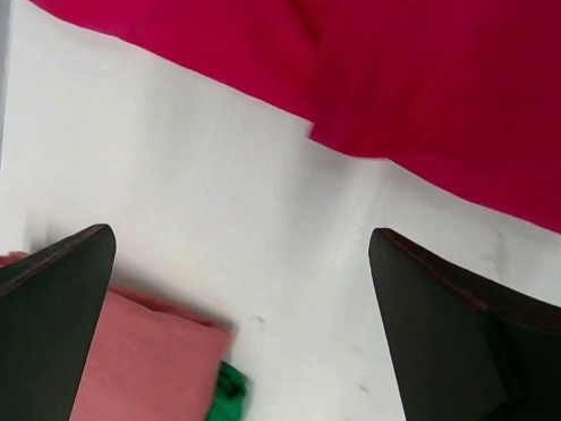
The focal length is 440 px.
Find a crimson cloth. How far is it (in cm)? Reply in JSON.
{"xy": [445, 41], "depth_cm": 21.5}
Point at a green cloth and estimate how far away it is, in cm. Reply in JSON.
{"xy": [223, 417], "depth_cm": 33.7}
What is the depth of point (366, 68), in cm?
23.5
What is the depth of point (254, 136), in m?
0.30
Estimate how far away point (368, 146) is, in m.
0.25
